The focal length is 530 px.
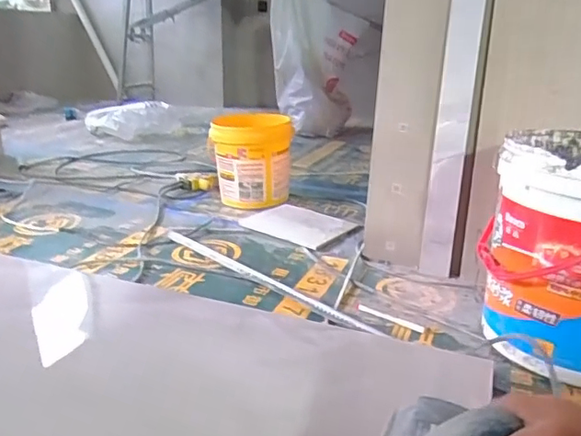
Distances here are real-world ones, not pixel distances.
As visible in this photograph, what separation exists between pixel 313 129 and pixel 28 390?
2080mm

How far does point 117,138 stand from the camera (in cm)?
258.3

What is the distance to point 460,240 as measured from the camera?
3.760 ft

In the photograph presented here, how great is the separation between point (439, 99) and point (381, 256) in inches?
15.04

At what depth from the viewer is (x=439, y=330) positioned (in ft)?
3.12

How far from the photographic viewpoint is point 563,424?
326mm

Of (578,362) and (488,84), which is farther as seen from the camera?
(488,84)

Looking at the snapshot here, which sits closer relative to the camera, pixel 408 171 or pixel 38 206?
pixel 408 171

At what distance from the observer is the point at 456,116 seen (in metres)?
1.08

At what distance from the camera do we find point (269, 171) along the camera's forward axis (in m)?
1.54

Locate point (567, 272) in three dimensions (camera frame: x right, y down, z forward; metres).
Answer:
(0.395, 0.078, 0.753)

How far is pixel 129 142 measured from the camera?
2537mm

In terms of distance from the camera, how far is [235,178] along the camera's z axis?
5.098ft

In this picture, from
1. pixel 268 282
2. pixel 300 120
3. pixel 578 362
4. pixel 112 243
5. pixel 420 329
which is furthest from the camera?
pixel 300 120

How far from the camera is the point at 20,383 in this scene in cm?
73.0

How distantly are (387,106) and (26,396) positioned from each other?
86.6 centimetres

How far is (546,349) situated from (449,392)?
202 mm

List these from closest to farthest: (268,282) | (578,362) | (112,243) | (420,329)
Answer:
(578,362), (420,329), (268,282), (112,243)

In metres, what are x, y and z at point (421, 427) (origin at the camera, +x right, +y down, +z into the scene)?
(0.112, 0.179, 0.452)

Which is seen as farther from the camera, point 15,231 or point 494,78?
point 15,231

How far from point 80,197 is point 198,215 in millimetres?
429

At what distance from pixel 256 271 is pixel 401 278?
31.1cm

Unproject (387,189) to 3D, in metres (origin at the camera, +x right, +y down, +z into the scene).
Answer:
(0.220, -0.066, 1.197)
